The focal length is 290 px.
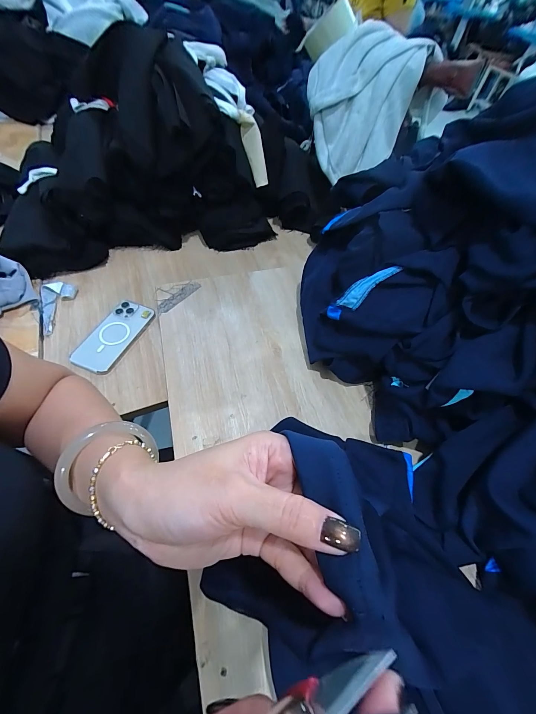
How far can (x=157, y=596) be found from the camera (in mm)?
287

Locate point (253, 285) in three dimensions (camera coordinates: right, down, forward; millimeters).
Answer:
(-30, -149, 605)

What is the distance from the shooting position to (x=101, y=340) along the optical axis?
21.01 inches

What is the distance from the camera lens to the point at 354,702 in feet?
0.32

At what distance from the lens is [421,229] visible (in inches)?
15.00

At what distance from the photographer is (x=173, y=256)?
2.306 ft

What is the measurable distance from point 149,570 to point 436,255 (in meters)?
0.49

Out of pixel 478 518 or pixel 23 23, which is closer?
pixel 478 518

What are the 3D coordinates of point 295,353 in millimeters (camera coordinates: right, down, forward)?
(49, -7, 510)

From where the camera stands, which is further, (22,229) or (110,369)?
(22,229)

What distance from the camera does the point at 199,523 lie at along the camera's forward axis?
0.14 m

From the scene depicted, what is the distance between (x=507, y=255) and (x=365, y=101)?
51.2 cm

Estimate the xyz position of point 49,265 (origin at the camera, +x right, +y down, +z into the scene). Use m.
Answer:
(-0.464, -0.193, 0.615)

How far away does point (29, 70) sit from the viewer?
34.87 inches

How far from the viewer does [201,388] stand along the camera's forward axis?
470mm

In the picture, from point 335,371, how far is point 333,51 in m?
0.66

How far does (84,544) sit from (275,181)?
742 millimetres

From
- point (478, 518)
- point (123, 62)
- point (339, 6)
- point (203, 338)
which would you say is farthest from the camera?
point (123, 62)

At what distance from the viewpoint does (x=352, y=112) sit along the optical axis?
0.60 metres

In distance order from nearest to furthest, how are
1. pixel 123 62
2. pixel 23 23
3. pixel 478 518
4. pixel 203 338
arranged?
pixel 478 518 → pixel 203 338 → pixel 123 62 → pixel 23 23

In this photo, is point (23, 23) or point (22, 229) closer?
point (22, 229)

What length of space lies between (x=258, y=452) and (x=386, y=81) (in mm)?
761

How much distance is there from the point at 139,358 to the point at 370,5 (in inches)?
66.84
